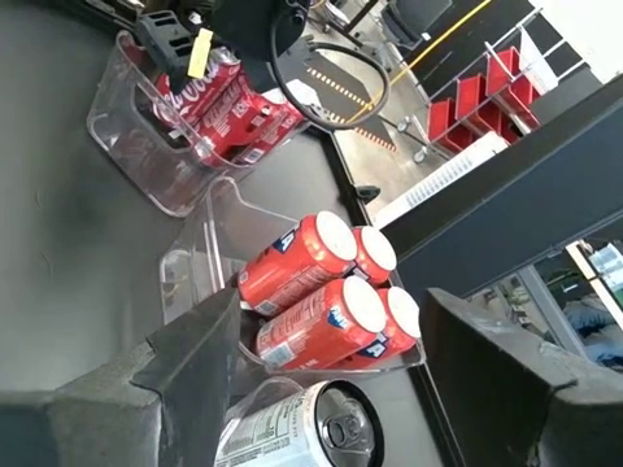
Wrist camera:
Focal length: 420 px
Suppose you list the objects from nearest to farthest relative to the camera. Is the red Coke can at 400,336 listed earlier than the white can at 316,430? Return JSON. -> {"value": "no"}
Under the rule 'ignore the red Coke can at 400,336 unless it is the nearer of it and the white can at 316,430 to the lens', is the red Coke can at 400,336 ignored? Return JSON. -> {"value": "yes"}
